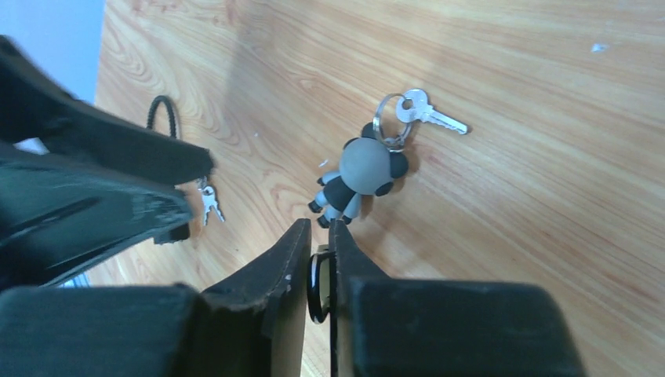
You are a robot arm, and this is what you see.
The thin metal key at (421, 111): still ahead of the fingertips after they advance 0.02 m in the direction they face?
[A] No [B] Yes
[B] Yes
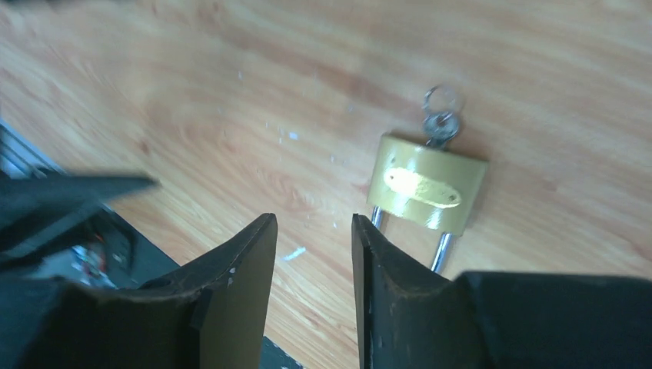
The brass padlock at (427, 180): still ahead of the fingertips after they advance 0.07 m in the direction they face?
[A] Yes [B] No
[B] No
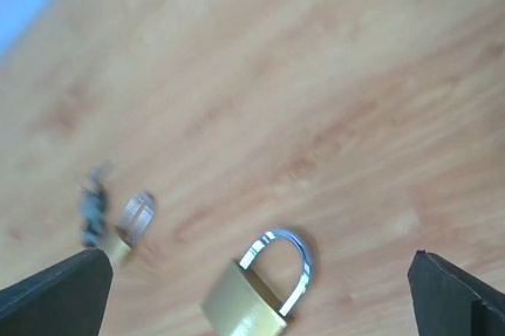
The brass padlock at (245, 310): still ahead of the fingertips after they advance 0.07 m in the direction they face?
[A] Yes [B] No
[A] Yes
